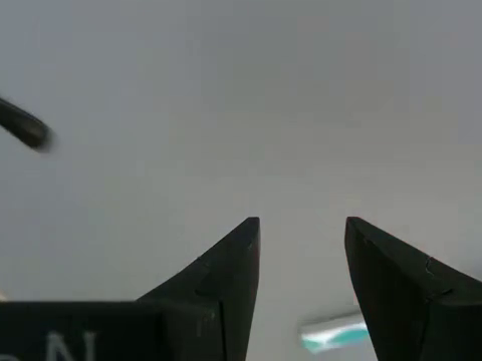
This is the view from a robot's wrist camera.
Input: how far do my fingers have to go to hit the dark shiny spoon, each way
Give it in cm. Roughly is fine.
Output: 15 centimetres to the left; 2 centimetres up; 8 centimetres forward
